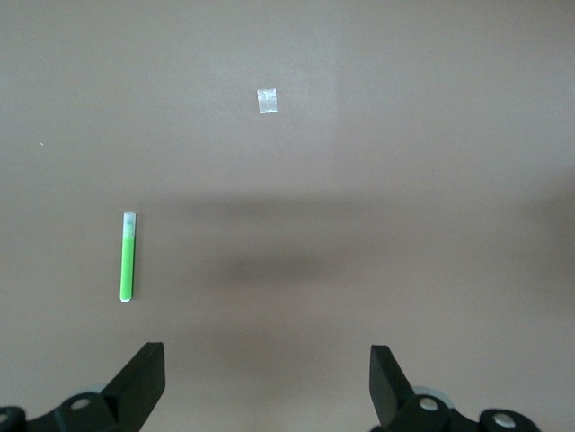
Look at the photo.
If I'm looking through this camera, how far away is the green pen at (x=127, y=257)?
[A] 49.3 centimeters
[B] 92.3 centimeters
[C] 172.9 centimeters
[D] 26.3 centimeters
A
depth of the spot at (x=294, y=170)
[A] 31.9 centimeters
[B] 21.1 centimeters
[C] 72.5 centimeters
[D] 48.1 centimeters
D
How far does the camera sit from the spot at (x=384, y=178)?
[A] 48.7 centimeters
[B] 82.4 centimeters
A
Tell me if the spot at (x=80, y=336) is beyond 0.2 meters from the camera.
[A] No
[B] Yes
B
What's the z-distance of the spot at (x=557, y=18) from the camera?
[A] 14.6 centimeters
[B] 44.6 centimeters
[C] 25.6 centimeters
B
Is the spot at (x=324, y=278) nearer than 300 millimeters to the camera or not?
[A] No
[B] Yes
A
